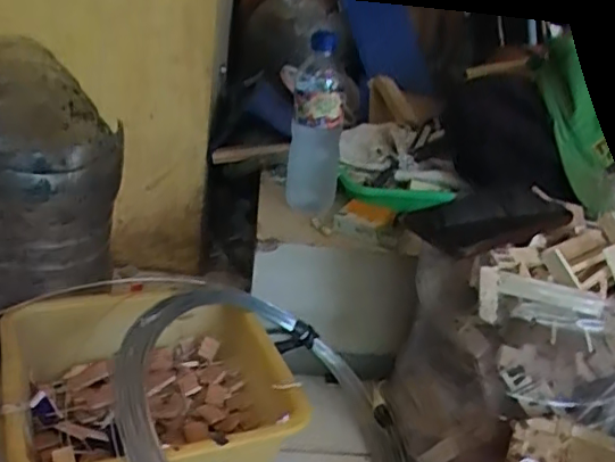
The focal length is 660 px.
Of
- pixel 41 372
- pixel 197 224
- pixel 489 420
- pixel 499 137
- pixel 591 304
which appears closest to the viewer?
pixel 591 304

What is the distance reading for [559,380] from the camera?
2.116 feet

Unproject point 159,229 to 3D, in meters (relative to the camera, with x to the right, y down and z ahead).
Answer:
(-0.236, -0.003, 1.049)

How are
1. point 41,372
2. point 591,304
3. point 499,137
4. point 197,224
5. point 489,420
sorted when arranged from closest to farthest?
point 591,304, point 489,420, point 41,372, point 499,137, point 197,224

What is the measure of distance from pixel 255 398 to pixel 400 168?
407mm

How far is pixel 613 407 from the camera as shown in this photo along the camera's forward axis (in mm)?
630

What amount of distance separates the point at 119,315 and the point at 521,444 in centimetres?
42.9

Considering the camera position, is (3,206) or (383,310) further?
(383,310)

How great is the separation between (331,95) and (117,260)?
1.514ft

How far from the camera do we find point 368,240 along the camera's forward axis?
808mm

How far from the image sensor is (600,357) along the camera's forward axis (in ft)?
1.938

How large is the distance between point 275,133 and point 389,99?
26.0 cm

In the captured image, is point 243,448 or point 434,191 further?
point 434,191

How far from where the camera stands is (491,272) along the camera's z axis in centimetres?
59.7

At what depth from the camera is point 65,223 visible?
2.372ft

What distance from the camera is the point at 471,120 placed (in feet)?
2.921

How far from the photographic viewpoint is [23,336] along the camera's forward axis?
70.5cm

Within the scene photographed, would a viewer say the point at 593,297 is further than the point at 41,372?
No

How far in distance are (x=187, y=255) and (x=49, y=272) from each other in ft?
1.238

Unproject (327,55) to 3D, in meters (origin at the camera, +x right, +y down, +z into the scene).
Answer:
(0.026, -0.222, 0.830)

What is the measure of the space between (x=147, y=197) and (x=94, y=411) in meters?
0.414

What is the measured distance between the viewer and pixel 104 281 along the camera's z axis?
2.398 feet

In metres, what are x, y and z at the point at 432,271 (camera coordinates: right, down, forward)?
(0.131, 0.042, 0.686)
